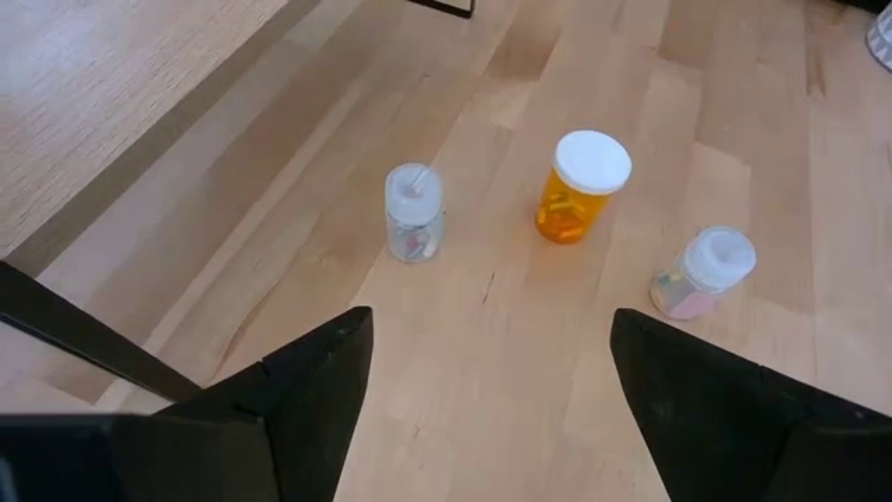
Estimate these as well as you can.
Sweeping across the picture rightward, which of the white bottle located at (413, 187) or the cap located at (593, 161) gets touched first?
the white bottle
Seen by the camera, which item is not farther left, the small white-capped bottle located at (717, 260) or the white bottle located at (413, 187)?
the small white-capped bottle
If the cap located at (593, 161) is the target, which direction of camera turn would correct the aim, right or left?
right
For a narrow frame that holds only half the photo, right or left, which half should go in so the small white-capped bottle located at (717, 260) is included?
right
